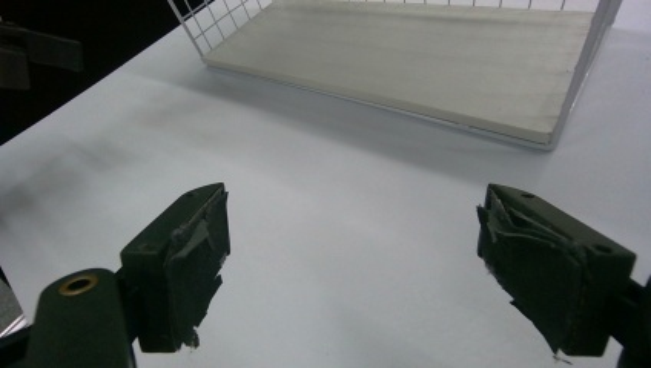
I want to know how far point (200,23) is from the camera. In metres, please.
Close to 0.513 m.
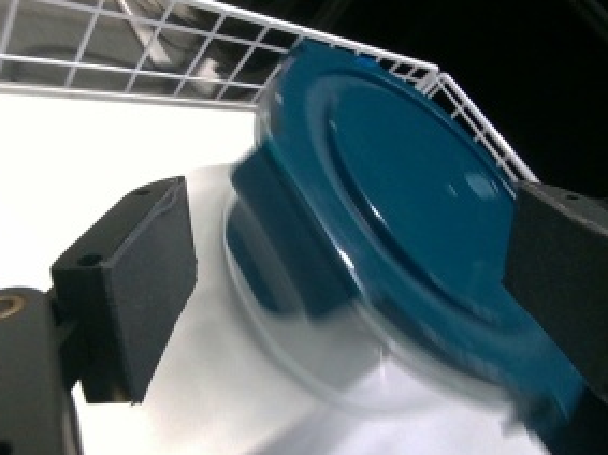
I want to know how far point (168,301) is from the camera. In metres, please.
Close to 0.098 m.
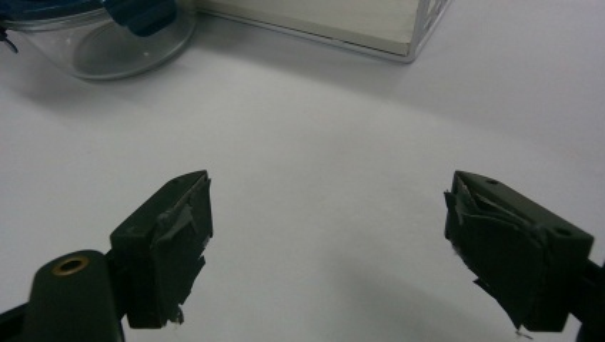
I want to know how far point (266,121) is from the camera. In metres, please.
Close to 0.208 m.
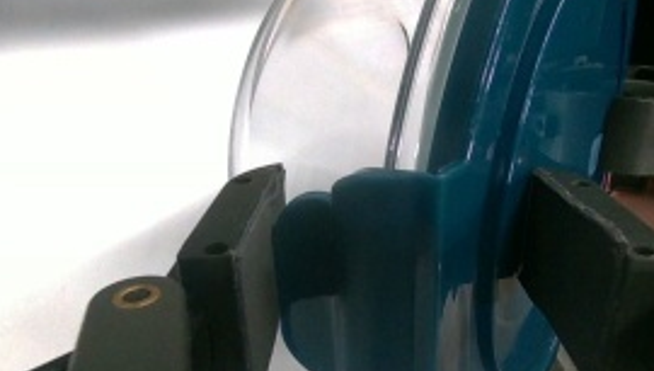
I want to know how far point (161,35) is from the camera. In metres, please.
Close to 0.228 m.
